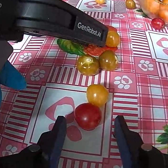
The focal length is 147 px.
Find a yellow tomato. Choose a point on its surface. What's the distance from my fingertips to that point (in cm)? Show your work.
Where the fingertips would meet: pixel (90, 123), depth ≈ 12.9 cm
Yellow tomato: pixel (97, 94), depth ≈ 12.6 cm
Forward = object depth − fingertip depth = 12.6 − 12.9 = -0.3 cm
Right of the fingertips ≈ 0.5 cm
Down from the fingertips ≈ -2.6 cm
Distance = √(forward² + right² + down²) = √((-0.3)² + 0.5² + (-2.6)²) = 2.7 cm
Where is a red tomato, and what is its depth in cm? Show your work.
Position in the image: (88, 115)
Edge pixels: (87, 102), (87, 130)
Apparent size = 130 − 102 = 28 px
Physical size ≈ 2.3 cm
Depth = focal length × physical size ÷ apparent size = 147 × 2.3 ÷ 28 = 12.1 cm
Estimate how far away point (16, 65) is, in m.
0.17
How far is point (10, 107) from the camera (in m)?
0.14
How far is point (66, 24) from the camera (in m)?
0.08
